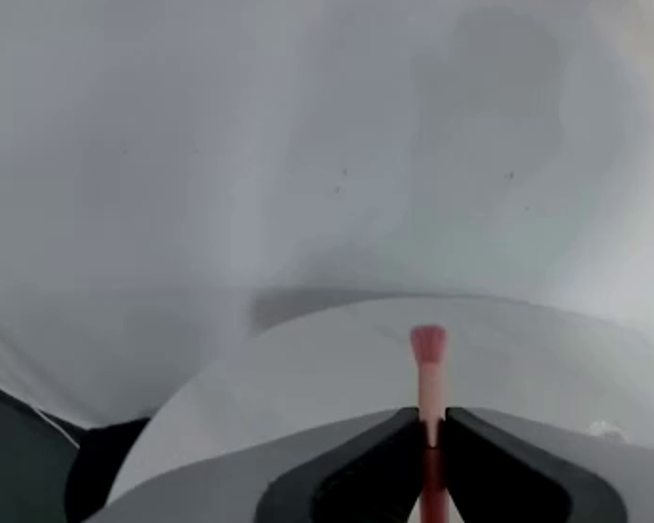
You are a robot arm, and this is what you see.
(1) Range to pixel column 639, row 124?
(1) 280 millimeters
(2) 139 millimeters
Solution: (1)
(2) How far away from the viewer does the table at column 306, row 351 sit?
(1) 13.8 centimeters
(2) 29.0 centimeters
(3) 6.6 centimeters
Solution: (2)
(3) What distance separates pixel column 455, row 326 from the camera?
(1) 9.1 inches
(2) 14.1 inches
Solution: (2)
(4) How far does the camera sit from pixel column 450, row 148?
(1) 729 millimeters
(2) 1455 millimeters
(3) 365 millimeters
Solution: (3)
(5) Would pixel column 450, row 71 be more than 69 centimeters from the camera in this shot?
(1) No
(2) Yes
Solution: (1)
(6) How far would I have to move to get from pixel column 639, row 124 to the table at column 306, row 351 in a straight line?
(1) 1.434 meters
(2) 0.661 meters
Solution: (2)
